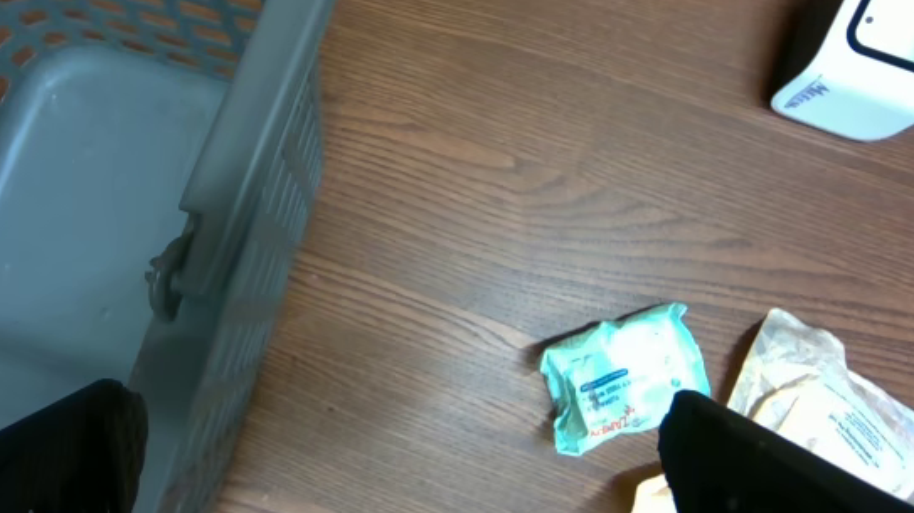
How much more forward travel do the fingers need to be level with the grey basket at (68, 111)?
32.2 cm
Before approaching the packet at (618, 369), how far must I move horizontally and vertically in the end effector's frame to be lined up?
right: 14.9 cm, then down: 17.8 cm
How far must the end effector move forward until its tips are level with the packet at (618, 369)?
21.5 cm
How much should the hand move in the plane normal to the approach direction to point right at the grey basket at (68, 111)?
left: 24.2 cm, then down: 3.0 cm
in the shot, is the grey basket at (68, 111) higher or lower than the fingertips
higher
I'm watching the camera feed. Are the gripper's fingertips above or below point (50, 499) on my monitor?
above
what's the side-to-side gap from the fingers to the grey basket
left: 24.2 cm
